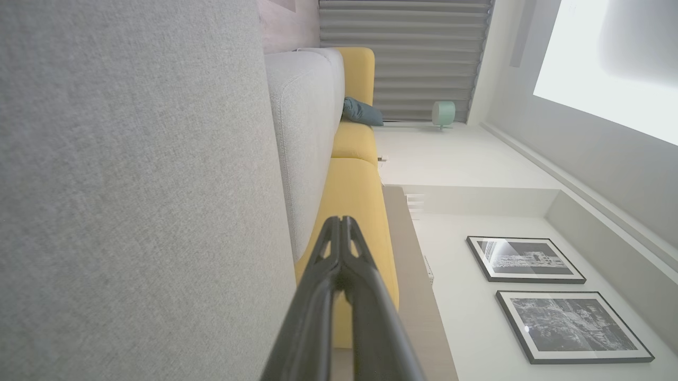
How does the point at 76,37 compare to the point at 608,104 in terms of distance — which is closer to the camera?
the point at 76,37

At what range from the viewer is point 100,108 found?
123 millimetres

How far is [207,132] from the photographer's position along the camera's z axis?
0.689ft

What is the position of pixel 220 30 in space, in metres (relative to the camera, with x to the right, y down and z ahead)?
(-0.107, -0.156, 0.230)

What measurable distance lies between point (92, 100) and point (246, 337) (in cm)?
26.4

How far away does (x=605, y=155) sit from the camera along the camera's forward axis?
1851 millimetres

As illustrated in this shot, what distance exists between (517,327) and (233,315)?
5.026 ft

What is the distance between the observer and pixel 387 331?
0.06 meters

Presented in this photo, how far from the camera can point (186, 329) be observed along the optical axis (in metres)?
0.19

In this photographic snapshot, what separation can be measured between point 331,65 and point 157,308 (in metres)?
1.59

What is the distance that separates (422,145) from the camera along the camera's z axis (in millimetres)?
2912

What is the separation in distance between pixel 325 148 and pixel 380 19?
2.84m

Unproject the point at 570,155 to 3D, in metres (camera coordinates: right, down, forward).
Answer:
(2.019, -0.407, 2.188)

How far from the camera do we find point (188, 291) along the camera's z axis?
0.627 feet

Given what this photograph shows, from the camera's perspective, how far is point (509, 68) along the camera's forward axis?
311.4 cm

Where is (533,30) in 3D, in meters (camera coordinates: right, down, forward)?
(2.121, -1.870, 2.700)

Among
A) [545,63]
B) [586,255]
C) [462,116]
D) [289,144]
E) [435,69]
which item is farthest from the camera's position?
[462,116]

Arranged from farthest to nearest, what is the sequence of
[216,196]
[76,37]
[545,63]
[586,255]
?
[545,63] > [586,255] > [216,196] > [76,37]

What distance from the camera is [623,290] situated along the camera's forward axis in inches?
57.63

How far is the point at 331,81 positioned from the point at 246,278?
1301mm

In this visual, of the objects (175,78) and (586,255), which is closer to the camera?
(175,78)

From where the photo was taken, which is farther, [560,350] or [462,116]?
[462,116]

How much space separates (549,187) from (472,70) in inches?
80.55
